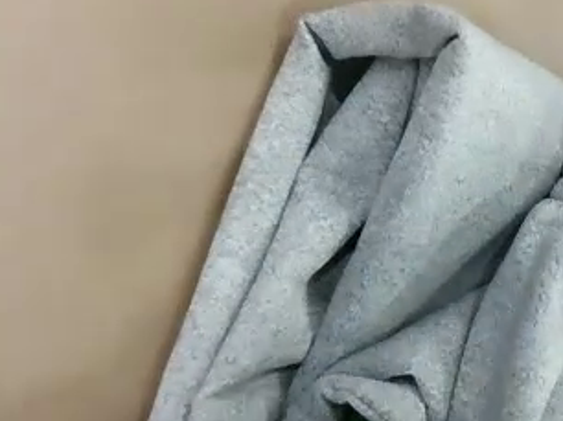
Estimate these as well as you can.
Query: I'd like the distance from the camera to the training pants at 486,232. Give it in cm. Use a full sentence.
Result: Seen from the camera, the training pants at 486,232 lies at a depth of 13.2 centimeters.
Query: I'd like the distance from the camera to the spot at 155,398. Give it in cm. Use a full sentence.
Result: Seen from the camera, the spot at 155,398 lies at a depth of 12.4 centimeters.
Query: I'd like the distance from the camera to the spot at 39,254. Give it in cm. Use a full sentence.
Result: Seen from the camera, the spot at 39,254 lies at a depth of 10.1 centimeters.
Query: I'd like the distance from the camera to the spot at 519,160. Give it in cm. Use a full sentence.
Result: Seen from the camera, the spot at 519,160 lies at a depth of 13.1 centimeters.
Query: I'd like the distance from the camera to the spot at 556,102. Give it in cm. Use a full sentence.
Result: Seen from the camera, the spot at 556,102 lies at a depth of 13.5 centimeters.
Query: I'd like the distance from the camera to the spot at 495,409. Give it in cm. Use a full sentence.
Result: Seen from the camera, the spot at 495,409 lies at a depth of 10.6 centimeters.
